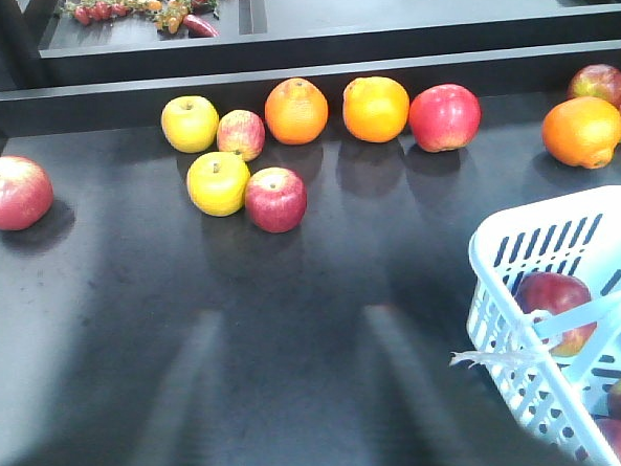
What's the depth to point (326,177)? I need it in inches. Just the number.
28.1
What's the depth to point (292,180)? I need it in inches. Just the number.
24.3
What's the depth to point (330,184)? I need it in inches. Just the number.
27.7
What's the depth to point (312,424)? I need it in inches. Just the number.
19.8
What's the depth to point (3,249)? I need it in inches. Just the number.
25.1
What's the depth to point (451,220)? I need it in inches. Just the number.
26.0
